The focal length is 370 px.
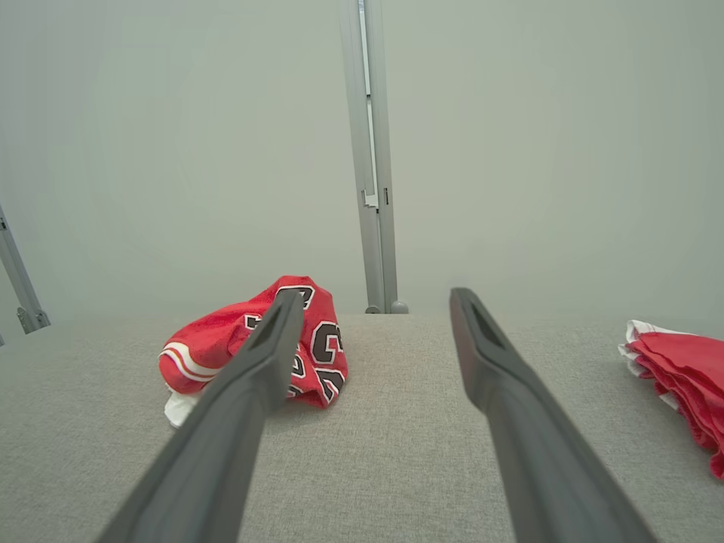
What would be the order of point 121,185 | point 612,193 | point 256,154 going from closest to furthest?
point 612,193 → point 256,154 → point 121,185

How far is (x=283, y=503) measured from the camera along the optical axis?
0.856 ft

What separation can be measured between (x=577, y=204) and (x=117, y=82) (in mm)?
1000

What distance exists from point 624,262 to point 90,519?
0.883 meters

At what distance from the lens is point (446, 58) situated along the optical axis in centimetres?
67.6

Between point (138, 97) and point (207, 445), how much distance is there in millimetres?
964

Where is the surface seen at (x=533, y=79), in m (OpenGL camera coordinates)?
(0.308, 0.344, -0.658)

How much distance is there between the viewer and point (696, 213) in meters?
0.675

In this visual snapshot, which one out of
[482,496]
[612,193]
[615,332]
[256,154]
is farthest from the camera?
[256,154]

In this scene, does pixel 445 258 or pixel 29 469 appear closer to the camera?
pixel 29 469

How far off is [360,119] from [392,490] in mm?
658

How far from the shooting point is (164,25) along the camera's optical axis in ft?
2.434

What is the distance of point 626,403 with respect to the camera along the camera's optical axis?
0.321m

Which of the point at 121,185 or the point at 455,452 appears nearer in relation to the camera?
the point at 455,452

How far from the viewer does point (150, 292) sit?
3.196 feet

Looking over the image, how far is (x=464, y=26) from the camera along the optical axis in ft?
2.140

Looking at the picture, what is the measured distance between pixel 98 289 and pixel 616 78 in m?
1.280

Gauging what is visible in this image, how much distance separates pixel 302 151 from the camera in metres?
0.778

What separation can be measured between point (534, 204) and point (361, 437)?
0.605 meters

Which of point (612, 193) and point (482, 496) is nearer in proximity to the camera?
point (482, 496)

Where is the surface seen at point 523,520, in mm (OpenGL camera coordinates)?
(27, -41, -61)

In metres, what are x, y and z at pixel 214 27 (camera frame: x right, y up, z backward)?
(-0.293, 0.485, -0.726)

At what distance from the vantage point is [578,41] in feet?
2.048
